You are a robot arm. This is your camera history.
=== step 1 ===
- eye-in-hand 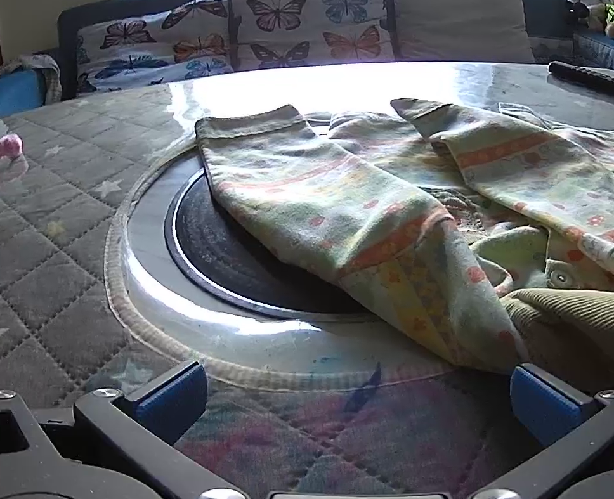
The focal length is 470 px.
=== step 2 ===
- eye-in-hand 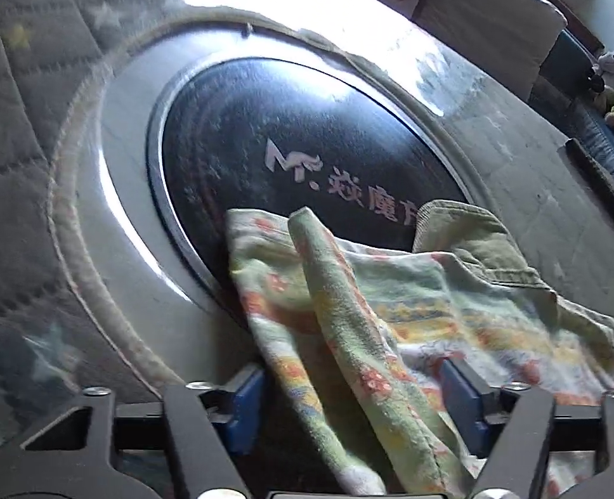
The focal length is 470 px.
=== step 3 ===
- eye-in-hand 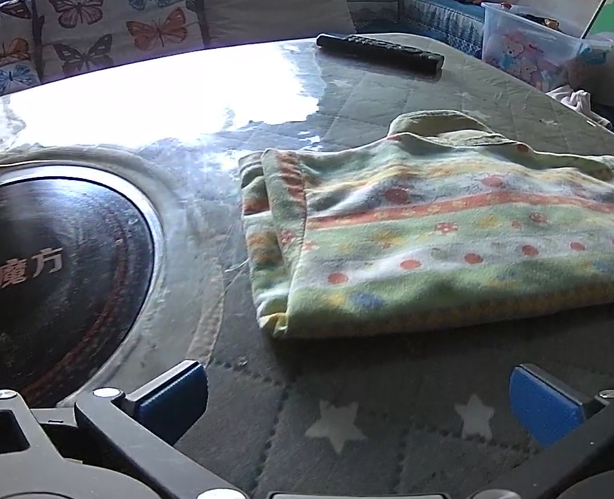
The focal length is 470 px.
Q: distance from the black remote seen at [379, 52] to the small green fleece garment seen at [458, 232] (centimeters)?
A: 39.6 cm.
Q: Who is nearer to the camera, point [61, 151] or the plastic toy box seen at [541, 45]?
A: Point [61, 151].
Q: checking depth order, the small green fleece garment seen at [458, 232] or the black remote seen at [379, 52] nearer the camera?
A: The small green fleece garment.
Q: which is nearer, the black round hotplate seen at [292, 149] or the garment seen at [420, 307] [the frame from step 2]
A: The garment.
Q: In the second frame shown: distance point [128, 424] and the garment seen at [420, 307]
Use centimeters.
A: 15.5 cm.
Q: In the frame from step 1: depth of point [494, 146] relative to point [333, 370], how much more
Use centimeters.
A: 13.6 cm.
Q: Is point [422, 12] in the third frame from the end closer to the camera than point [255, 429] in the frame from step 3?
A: No.
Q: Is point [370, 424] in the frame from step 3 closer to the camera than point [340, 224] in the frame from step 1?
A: Yes.
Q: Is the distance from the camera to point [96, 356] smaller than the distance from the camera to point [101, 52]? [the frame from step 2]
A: Yes.
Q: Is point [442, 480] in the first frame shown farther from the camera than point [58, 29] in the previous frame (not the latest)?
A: No.
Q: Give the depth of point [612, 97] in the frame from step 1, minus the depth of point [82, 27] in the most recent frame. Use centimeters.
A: -87.8 cm.
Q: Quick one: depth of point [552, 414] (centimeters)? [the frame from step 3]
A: 10.2 cm.
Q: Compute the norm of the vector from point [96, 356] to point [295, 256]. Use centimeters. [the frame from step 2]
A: 9.2 cm.
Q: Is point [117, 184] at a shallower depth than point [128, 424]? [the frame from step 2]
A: No.
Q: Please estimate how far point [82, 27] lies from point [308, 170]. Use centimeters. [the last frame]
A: 157.7 cm.
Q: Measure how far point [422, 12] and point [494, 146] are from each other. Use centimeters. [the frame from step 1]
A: 167.0 cm.
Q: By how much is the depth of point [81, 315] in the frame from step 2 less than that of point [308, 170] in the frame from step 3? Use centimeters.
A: 14.9 cm.
